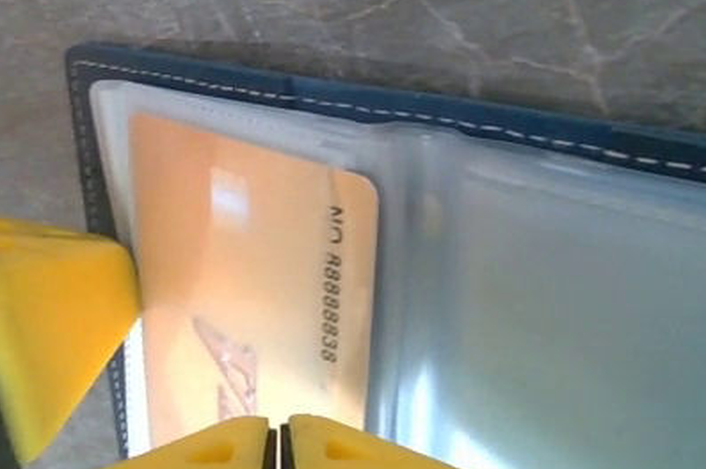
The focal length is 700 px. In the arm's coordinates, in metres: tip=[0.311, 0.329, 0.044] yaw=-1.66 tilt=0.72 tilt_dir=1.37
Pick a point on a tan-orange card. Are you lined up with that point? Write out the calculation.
Tan-orange card: pixel (235, 288)
Spot straight below the gripper: (348, 389)
Error right in the picture ≈ -0.024 m
Error up in the picture ≈ 0.008 m
Picture right, in the arm's axes = (cos(yaw), sin(yaw)) = (cos(-1.66), sin(-1.66)) = (-0.089, -0.996)
Picture up, in the arm's axes = (-sin(yaw), cos(yaw)) = (0.996, -0.089)
Move = error right × picture right + error up × picture up = -0.024 × (-0.089, -0.996) + 0.008 × (0.996, -0.089) = (0.010, 0.023) m
Goal = tip + move = (0.311, 0.329) + (0.010, 0.023) = (0.321, 0.352) m
Distance to move = √(0.010² + 0.023²) = 0.025 m
Lined up (within 0.02 m)? 0.025 ≥ 0.02, so no
